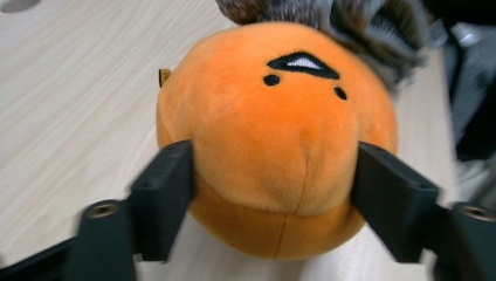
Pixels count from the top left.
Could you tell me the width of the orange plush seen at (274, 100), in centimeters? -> 8.6cm
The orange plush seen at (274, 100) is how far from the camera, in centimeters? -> 8.4cm
